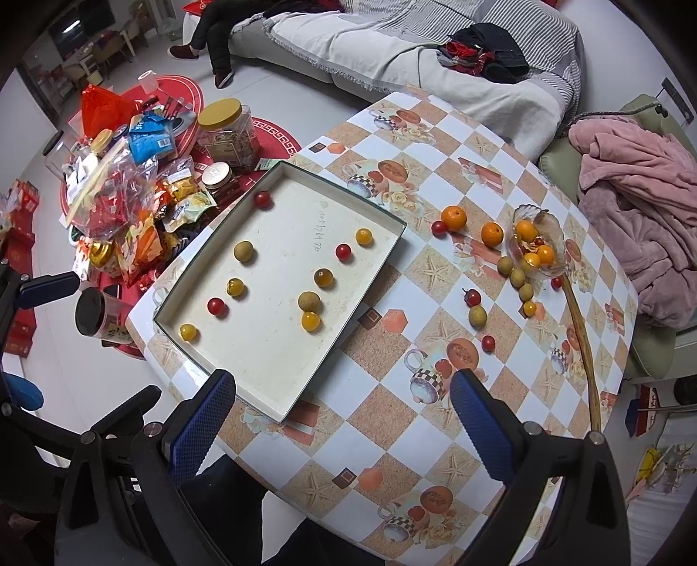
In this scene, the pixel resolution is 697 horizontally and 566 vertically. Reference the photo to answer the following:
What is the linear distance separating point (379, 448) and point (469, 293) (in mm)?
228

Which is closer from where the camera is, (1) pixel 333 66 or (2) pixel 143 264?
(2) pixel 143 264

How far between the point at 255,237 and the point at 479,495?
48.8cm

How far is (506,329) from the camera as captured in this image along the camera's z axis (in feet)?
1.085

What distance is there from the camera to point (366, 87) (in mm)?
842

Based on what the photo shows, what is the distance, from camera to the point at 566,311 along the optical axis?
0.340 m

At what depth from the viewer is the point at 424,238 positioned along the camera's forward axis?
0.362 m

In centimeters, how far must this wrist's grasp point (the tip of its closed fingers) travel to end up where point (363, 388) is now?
19.2

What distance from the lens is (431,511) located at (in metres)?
0.258

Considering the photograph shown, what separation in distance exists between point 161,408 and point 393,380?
93.9 cm

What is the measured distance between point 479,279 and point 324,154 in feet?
1.026

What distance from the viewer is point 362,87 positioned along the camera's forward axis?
0.864 metres

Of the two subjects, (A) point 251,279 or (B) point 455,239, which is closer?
(A) point 251,279

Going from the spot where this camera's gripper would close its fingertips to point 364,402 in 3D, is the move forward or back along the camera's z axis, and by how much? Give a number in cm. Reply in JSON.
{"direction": "forward", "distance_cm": 17.2}

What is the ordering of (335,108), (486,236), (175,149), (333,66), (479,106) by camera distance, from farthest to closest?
(335,108)
(333,66)
(479,106)
(175,149)
(486,236)

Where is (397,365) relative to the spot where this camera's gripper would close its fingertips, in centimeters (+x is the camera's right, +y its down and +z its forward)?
(6.6, 4.6, 18.6)

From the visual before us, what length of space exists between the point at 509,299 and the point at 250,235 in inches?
15.16

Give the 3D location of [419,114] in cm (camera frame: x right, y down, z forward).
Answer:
(15.9, -37.4, 43.9)

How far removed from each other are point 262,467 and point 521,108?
1.016 m

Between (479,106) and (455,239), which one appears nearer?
(455,239)

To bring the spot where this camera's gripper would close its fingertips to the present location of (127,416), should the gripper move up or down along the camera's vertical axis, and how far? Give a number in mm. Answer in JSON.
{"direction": "down", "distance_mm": 22}

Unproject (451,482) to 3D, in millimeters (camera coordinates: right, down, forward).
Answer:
(145, 246, 272)

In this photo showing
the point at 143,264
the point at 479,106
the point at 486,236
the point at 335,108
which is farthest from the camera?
the point at 335,108

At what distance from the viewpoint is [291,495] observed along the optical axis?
0.846ft

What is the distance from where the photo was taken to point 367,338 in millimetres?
323

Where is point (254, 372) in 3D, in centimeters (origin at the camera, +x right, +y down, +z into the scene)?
(-10.5, 9.0, 30.1)

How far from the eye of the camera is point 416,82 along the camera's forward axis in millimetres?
708
